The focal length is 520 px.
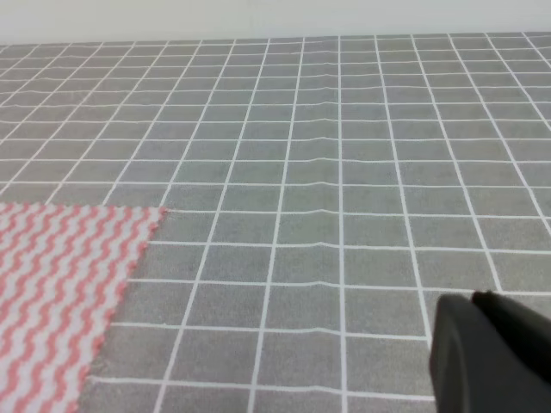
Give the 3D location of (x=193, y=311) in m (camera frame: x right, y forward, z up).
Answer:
(-0.044, 0.317, -0.054)

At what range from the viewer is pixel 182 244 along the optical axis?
1.208ft

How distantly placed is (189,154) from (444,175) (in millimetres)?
219

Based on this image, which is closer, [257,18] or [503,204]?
[503,204]

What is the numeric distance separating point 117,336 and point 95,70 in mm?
455

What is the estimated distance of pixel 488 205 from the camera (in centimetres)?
38.8

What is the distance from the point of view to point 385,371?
0.277 m

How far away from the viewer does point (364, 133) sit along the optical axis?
48.5 cm

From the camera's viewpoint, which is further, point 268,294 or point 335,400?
point 268,294

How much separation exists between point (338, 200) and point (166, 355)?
0.595ft

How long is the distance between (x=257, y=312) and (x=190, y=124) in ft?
0.875

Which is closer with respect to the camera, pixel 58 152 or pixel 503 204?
pixel 503 204

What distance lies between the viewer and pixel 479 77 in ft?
1.870

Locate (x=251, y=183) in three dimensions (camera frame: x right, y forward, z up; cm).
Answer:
(-1.1, 42.7, 3.1)

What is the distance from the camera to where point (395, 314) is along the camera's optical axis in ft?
1.012

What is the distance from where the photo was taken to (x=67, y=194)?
0.426 m

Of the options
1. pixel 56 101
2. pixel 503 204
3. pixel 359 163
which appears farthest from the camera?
pixel 56 101

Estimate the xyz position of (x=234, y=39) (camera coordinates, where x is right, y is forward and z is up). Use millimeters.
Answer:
(-42, 713, 247)

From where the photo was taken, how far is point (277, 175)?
435 mm

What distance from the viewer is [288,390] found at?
271mm

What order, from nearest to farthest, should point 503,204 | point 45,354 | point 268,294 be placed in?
point 45,354 < point 268,294 < point 503,204

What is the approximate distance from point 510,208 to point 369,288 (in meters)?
0.136

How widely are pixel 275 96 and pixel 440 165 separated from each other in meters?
0.205
